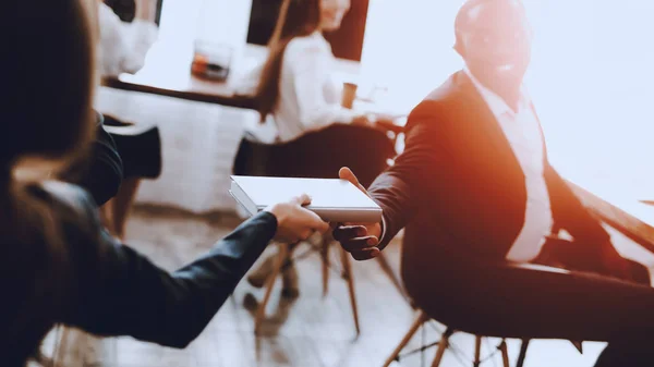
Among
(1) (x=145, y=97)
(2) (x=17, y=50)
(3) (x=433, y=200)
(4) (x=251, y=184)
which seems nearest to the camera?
(2) (x=17, y=50)

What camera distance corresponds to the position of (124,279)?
0.84 meters

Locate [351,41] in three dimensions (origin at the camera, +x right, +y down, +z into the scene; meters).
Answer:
(0.13, -0.75, 3.67)

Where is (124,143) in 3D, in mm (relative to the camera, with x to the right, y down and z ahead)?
(-725, -145, 2484)

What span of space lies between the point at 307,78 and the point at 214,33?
0.91 m

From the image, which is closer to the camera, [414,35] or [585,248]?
[585,248]

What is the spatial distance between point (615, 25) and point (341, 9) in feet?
4.83

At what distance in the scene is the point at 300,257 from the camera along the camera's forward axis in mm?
2742

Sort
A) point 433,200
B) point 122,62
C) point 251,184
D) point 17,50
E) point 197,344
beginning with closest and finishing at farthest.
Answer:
point 17,50 < point 251,184 < point 433,200 < point 197,344 < point 122,62

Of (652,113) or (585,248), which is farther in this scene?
(652,113)

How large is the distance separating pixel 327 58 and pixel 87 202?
208cm

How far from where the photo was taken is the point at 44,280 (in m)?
0.73

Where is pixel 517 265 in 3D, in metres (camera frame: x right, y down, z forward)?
(0.45, 0.19, 1.64)

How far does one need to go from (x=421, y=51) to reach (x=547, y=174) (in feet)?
6.31

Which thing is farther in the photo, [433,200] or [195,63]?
[195,63]

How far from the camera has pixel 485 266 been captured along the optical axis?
164 cm

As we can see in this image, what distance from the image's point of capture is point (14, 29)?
660 millimetres

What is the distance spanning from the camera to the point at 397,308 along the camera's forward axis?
2.95 metres

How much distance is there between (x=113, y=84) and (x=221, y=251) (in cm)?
181

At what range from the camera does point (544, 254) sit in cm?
195

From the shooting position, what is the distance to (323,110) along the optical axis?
2697 millimetres

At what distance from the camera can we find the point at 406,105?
3.69 meters

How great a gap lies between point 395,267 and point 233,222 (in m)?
0.87
